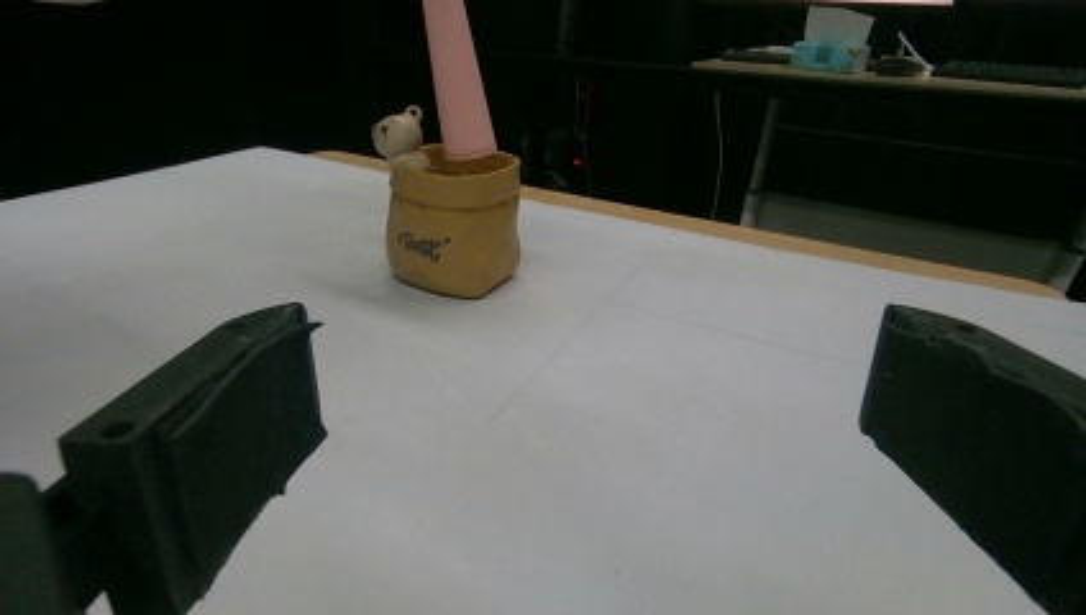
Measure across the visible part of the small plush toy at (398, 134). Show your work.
Real size ≈ 2.6 cm
Opposite edges: (395, 116), (403, 164)
Size in pixels = √((403 − 395)² + (164 − 116)²) = 49 px
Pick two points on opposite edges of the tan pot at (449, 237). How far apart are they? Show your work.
Real size ≈ 7.7 cm
Opposite edges: (388, 221), (516, 221)
Size in pixels = 516 − 388 = 128 px
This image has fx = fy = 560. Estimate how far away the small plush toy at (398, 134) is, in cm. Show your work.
Depth = focal length × real size ÷ size in pixels = 560 × 2.6 ÷ 49 = 29.7 cm
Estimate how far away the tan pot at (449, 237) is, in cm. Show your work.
Depth = focal length × real size ÷ size in pixels = 560 × 7.7 ÷ 128 = 33.7 cm
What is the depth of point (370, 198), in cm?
50.3
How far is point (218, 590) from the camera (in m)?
0.17
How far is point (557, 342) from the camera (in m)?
0.30
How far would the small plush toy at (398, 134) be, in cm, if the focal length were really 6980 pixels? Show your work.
Depth = focal length × real size ÷ size in pixels = 6980 × 2.6 ÷ 49 = 370.4 cm
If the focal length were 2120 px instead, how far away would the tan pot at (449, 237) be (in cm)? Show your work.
Depth = focal length × real size ÷ size in pixels = 2120 × 7.7 ÷ 128 = 127.5 cm
